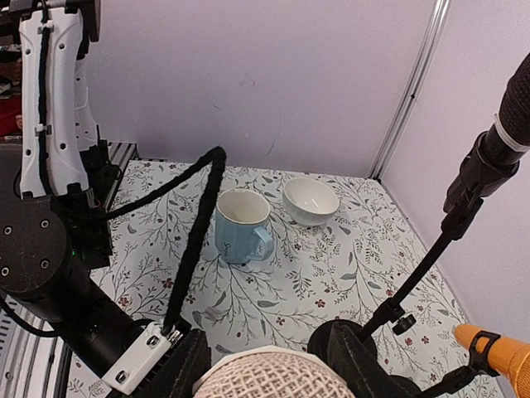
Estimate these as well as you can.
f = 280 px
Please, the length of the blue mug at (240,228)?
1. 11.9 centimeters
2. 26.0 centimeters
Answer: 1.
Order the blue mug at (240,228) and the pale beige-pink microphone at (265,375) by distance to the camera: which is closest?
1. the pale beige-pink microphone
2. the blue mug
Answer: 1.
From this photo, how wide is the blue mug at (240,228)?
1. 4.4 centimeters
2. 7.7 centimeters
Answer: 2.
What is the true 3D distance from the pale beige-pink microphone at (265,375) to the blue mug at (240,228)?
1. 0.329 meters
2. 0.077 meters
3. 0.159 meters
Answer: 1.
